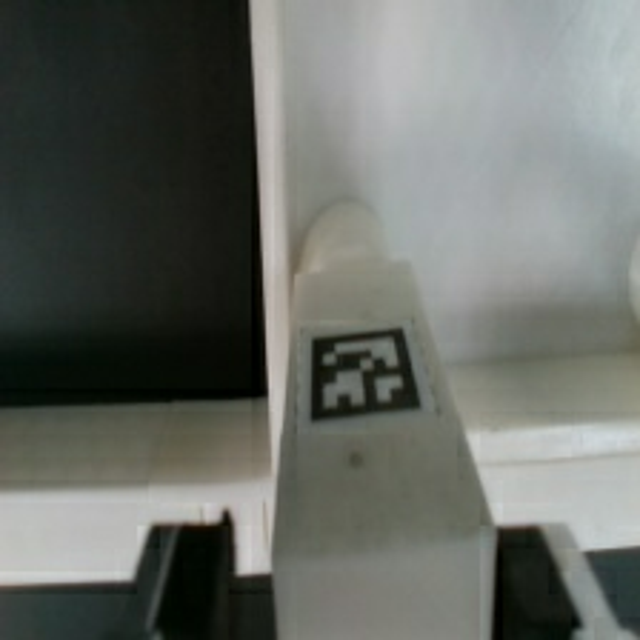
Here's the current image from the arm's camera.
Point <490, 201> has a depth from the camera of 14.9 cm.
A straight line from point <407, 324> to point <341, 232> would be 5.0 cm long.
Seen from the camera, point <141, 72> lies further off than point <407, 324> by about 4.5 cm.
Point <241, 181> has a depth from the camera of 14.6 cm.
The Euclidean distance from point <490, 201> to point <18, 558> measures 16.1 cm.
